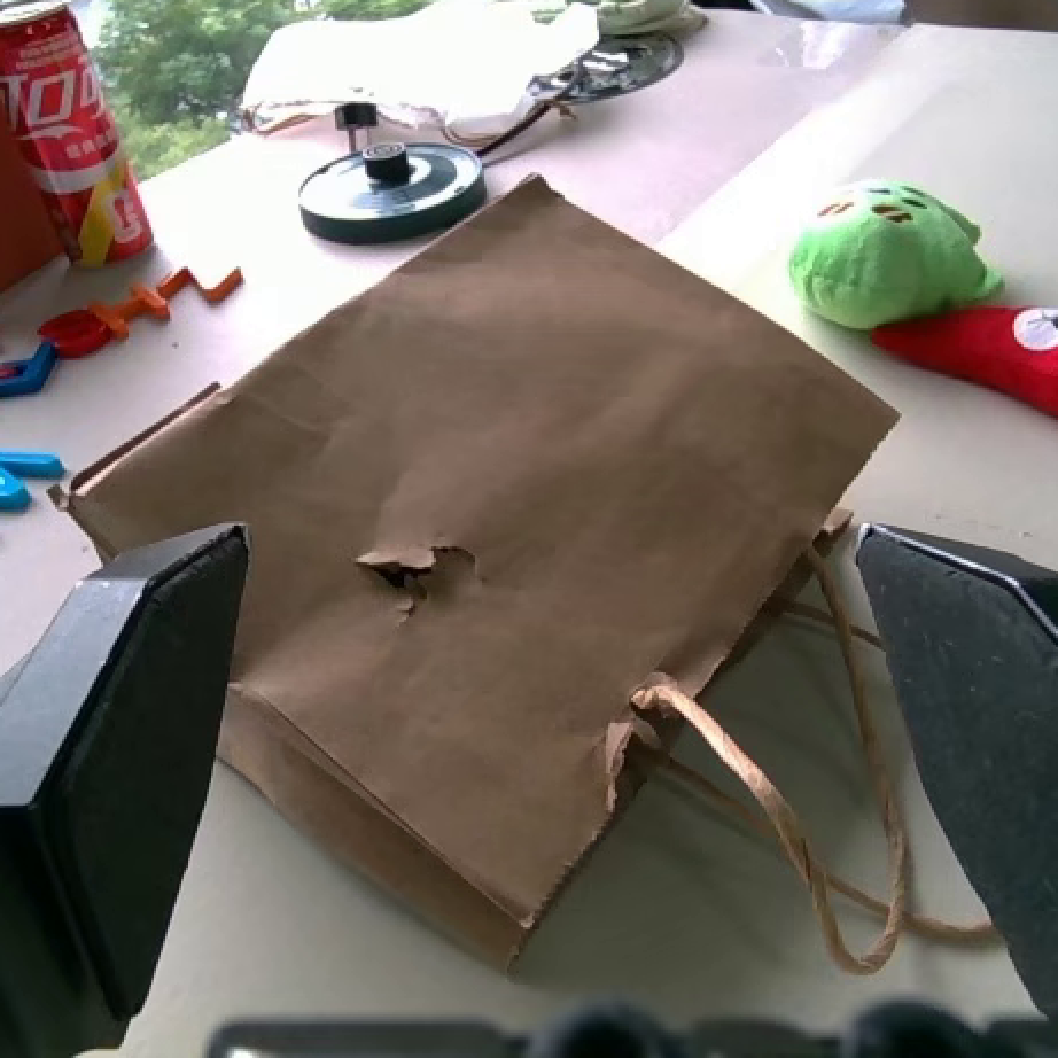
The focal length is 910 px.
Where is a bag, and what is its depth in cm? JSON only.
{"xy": [506, 531], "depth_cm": 23.2}
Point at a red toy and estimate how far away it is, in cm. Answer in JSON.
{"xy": [1054, 359], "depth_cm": 32.6}
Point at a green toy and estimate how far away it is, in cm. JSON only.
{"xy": [884, 253], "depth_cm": 35.7}
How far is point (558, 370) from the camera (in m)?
0.261
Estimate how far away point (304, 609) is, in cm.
21.5
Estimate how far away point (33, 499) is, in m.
0.390
